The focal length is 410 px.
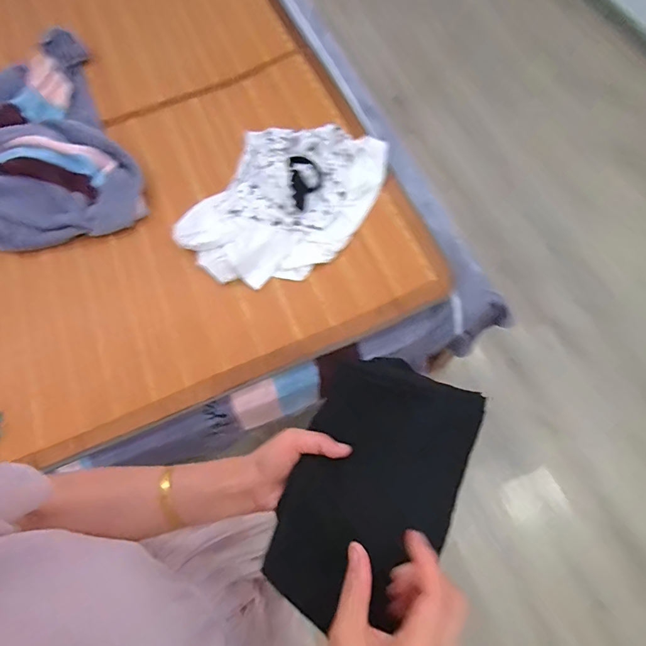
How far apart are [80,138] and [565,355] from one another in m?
1.580

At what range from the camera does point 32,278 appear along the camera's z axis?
3.301 ft

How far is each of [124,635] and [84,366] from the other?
84.9 cm

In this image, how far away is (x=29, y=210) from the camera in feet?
3.243

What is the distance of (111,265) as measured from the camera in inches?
39.90

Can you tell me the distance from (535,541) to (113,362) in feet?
4.280

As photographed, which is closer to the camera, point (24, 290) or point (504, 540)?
point (24, 290)

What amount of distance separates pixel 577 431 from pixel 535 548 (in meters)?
0.382

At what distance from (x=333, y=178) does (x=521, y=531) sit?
119.5 cm

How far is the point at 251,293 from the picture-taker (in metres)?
0.949

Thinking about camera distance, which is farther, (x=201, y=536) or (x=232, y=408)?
(x=232, y=408)

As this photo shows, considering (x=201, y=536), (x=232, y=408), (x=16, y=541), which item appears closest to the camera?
(x=16, y=541)

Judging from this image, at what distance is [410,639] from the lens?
0.835ft

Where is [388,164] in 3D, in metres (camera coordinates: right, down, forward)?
(0.163, -0.392, 1.025)

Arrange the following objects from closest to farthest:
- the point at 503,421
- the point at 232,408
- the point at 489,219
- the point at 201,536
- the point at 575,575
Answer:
the point at 201,536 < the point at 232,408 < the point at 575,575 < the point at 503,421 < the point at 489,219

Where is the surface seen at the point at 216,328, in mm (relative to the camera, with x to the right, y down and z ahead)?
(-238, 13, 923)

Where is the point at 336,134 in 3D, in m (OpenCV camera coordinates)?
(0.034, -0.469, 1.029)

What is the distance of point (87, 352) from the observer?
0.963 metres

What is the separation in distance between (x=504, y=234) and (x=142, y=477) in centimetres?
167.3

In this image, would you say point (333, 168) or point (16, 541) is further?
point (333, 168)

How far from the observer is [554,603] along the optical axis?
118.2cm

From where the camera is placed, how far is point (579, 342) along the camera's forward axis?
1.396 meters

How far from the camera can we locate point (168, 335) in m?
0.944
